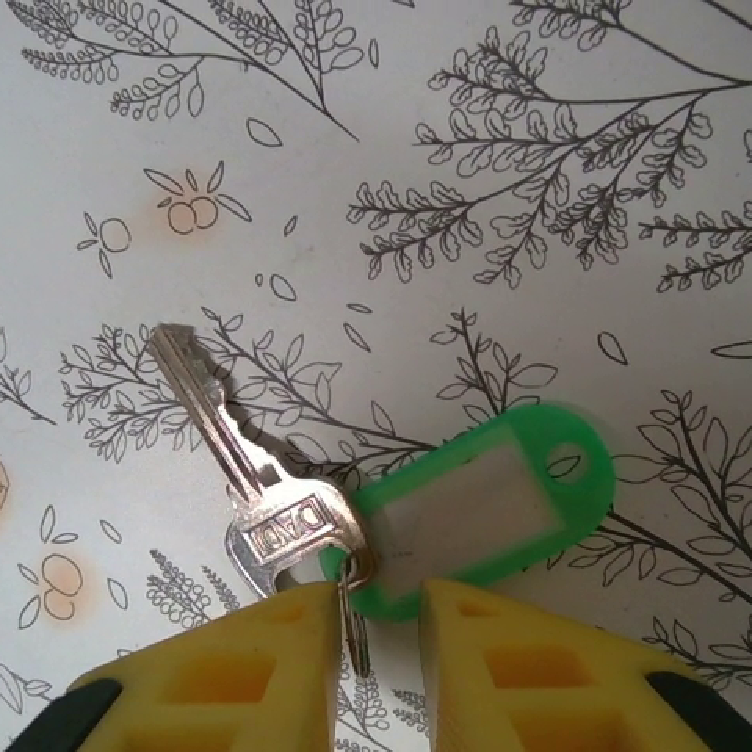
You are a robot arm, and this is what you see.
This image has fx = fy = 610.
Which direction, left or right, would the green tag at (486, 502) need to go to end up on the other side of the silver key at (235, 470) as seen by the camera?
left
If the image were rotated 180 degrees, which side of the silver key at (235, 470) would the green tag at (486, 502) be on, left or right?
left
